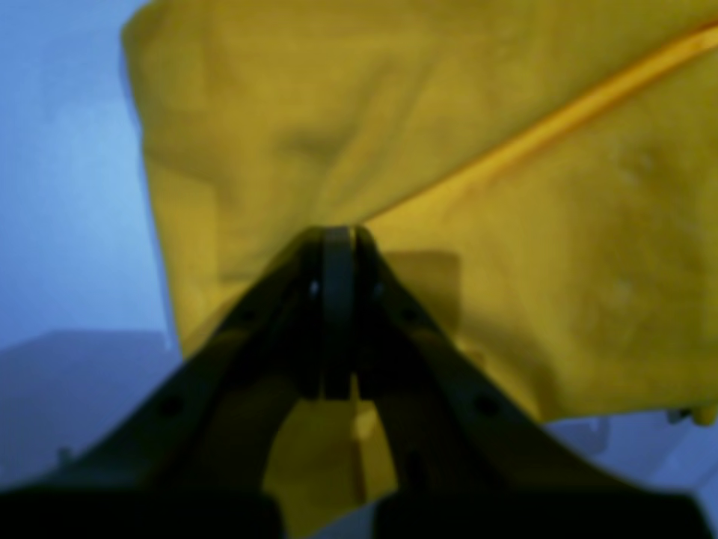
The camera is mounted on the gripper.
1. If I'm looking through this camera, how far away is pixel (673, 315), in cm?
15.0 cm.
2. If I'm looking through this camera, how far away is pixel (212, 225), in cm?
12.5 cm.
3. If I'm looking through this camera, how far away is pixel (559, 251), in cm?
14.8 cm.
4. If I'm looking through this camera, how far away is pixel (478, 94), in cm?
13.7 cm.
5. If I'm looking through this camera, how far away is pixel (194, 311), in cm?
12.4 cm.
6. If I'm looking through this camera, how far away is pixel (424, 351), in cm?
7.6 cm.
